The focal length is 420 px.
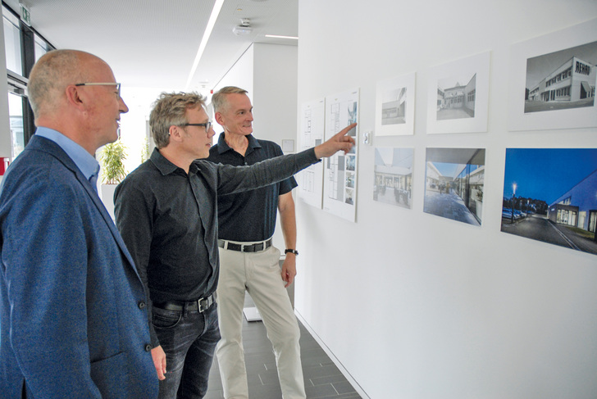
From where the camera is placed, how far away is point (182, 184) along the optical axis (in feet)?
5.38

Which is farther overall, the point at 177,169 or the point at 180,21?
the point at 180,21

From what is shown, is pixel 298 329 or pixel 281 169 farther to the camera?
pixel 298 329

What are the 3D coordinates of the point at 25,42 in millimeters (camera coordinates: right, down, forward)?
(-3512, -2028, 5348)

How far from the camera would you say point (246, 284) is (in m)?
2.44

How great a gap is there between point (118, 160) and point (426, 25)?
721cm

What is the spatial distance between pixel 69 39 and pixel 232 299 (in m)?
5.53

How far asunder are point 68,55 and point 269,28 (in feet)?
14.1

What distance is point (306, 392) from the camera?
262 cm

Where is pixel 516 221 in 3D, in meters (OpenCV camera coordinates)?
(0.73, 0.07, 1.40)

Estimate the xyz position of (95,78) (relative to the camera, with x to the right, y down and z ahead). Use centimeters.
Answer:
(-53, -32, 109)

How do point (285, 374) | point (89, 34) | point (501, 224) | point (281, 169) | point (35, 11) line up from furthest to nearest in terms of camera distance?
point (89, 34) → point (35, 11) → point (285, 374) → point (281, 169) → point (501, 224)

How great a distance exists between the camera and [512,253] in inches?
56.4

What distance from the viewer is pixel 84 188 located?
102cm

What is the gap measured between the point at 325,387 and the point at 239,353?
2.15 ft

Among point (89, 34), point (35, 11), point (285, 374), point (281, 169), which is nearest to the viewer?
point (281, 169)

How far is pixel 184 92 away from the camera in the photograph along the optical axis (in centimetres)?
182

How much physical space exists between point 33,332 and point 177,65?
26.2 feet

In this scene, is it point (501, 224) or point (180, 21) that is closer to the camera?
point (501, 224)

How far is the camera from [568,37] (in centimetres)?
121

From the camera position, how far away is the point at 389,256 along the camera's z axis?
2.21 m

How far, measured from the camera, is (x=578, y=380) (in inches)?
48.0

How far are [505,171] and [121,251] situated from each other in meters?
1.25
